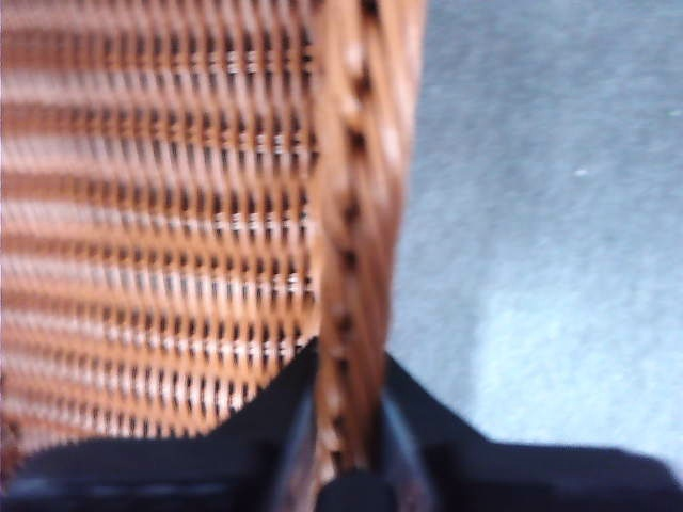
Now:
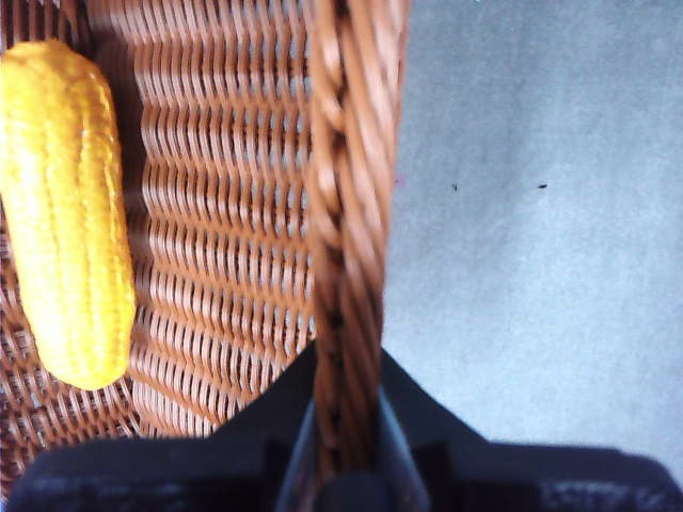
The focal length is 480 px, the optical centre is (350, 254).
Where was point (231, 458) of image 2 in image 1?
on the gripper
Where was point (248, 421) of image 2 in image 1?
on the gripper
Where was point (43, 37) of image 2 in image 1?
out of view
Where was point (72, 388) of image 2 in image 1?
out of view
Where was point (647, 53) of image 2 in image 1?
out of view
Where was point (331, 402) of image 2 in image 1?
on the gripper
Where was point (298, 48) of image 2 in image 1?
out of view
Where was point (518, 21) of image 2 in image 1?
[667, 222]
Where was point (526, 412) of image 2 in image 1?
out of view
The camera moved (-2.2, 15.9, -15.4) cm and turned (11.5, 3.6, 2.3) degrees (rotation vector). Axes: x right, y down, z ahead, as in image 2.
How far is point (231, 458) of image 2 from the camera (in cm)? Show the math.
In image 1: it moves with the camera, so can't triangulate
Depth ≈ 5.5 cm
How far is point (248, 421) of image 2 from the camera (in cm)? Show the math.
In image 1: it moves with the camera, so can't triangulate
Depth ≈ 8.4 cm
